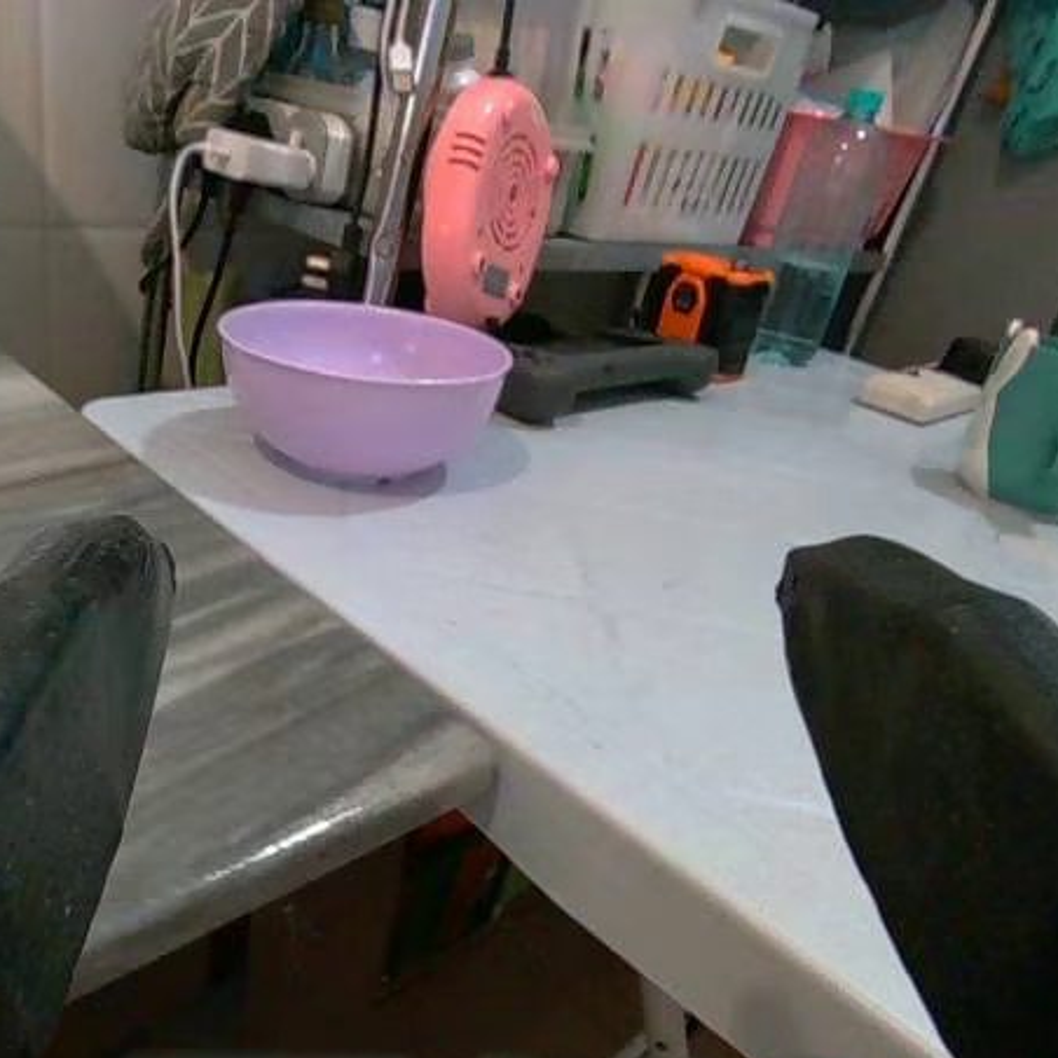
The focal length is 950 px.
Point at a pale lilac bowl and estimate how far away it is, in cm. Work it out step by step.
Location: (366, 392)
Edges: (229, 382), (498, 398)
Apparent span = sqrt((498 - 229)^2 + (398 - 382)^2) = 269 px
Actual span ≈ 12.8 cm
Depth = focal length * actual span / apparent span = 950 * 12.8 / 269 = 45.2 cm
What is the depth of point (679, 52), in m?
0.708
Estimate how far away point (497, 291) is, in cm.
61.5
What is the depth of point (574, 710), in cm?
31.8
